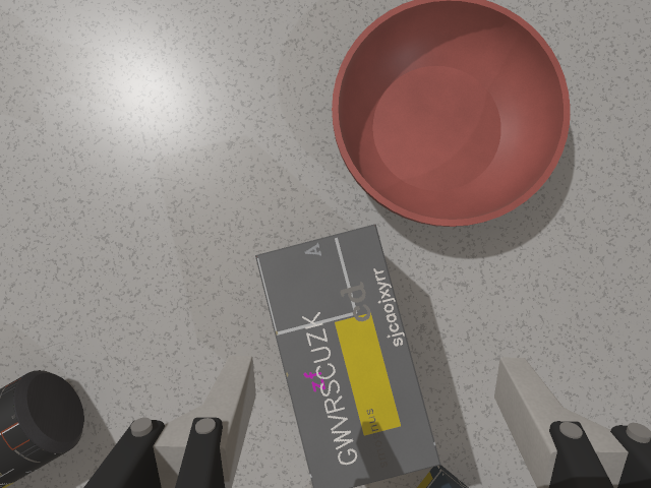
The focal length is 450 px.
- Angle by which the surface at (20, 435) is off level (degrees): 11°
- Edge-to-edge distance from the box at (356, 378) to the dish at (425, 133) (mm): 18 mm
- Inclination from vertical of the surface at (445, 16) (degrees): 19°
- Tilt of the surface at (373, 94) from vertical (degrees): 58°
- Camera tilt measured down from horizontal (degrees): 86°
